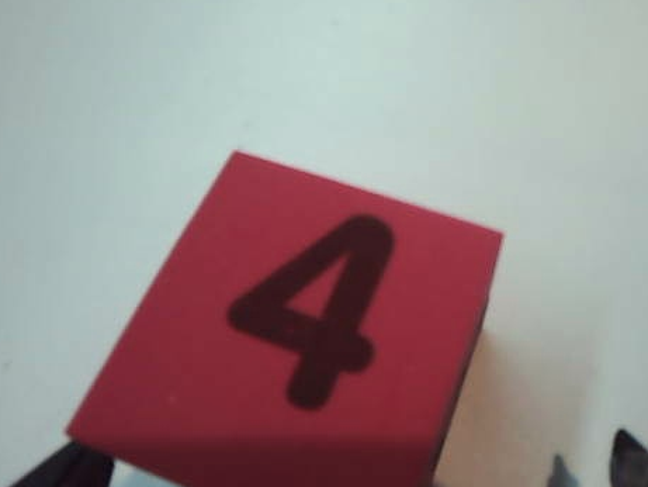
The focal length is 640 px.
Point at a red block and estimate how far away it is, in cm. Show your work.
Pixel: (286, 366)
Opposite edges: (144, 300), (454, 402)
Size in pixels = √((454 - 144)² + (402 - 300)²) = 326 px
Actual size ≈ 4.5 cm
Depth = focal length · actual size / size in pixels = 640 · 4.5 / 326 = 8.8 cm
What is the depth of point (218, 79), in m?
0.183
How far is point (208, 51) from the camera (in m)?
0.188
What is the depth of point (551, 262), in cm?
15.4
